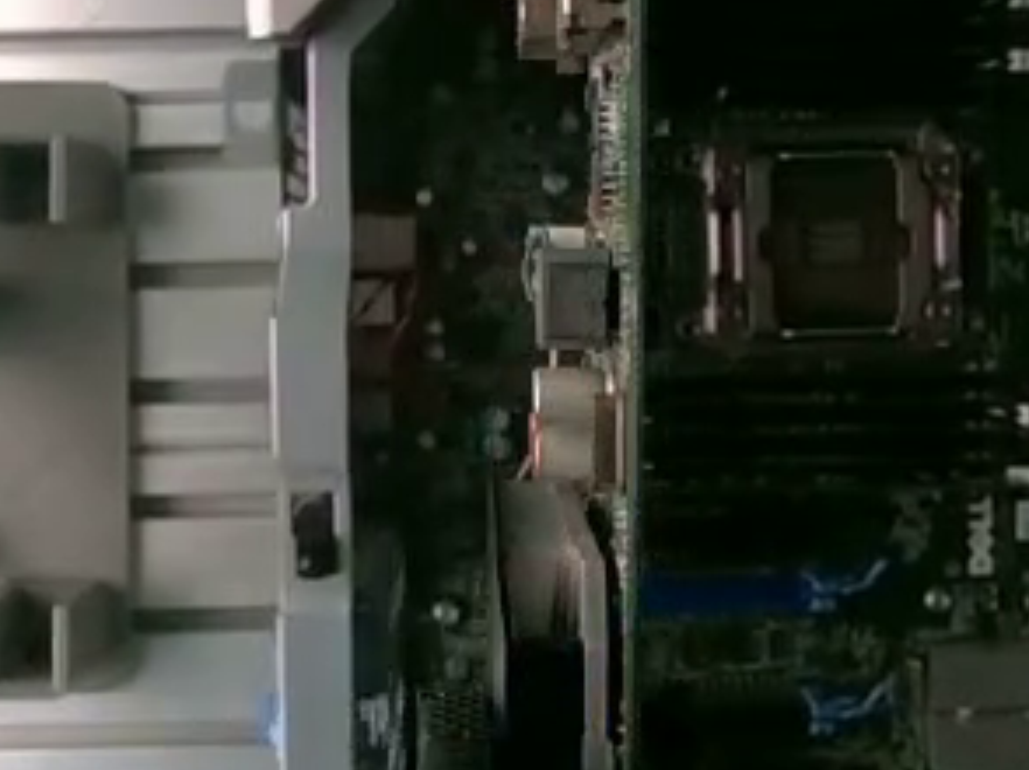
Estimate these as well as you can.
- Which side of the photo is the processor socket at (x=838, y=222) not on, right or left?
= left
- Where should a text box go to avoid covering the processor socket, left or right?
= left
